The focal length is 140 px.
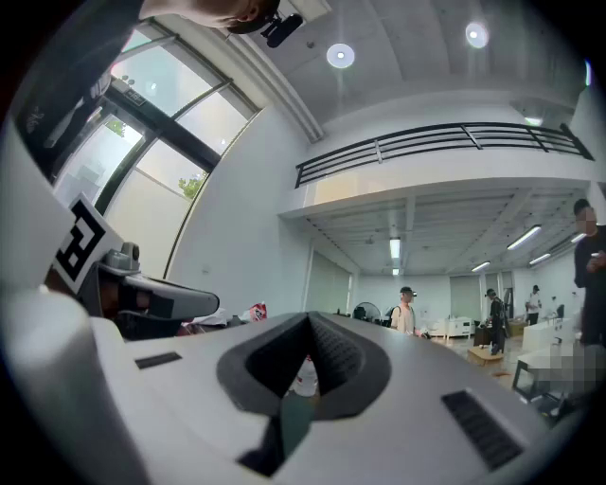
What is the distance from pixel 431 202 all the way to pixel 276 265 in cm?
261.9

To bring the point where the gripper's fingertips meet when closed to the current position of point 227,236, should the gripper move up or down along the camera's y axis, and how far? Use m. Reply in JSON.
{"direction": "up", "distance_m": 0.105}

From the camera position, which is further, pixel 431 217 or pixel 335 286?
pixel 335 286

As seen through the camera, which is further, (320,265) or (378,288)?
(378,288)

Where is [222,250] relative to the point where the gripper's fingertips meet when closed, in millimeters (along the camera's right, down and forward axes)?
(-1047, 66, 1434)

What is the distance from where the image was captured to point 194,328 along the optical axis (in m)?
0.689

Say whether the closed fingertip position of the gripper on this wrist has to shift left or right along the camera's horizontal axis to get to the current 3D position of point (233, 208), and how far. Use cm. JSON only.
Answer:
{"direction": "left", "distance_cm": 98.7}

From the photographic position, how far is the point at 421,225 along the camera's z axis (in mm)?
2297

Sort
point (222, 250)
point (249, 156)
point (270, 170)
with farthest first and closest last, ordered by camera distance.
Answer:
1. point (270, 170)
2. point (249, 156)
3. point (222, 250)

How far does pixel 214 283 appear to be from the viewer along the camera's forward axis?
142.1 centimetres

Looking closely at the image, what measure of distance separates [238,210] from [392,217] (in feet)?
8.033

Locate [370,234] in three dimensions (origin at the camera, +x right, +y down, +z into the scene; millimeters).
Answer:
(1335, -136, 3030)

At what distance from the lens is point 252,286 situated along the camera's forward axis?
185.4 centimetres

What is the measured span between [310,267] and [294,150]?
2638 mm

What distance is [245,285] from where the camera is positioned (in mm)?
1766

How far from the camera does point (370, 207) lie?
220.1 centimetres

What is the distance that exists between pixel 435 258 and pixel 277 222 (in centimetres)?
443.6

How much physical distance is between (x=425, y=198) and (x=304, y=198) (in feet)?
5.971

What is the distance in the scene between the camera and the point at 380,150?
1.897 meters

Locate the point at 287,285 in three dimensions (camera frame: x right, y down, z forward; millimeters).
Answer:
(-411, 803, 2460)

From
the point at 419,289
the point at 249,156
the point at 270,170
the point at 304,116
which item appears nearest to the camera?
the point at 249,156

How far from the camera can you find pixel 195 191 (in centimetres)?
154.2

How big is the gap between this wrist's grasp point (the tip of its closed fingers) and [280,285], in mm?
2381

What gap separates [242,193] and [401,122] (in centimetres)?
314.0

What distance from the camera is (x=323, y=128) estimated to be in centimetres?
297.9

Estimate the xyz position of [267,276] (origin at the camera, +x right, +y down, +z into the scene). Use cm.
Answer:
(-65.9, 54.7, 210.6)

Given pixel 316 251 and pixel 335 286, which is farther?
pixel 335 286
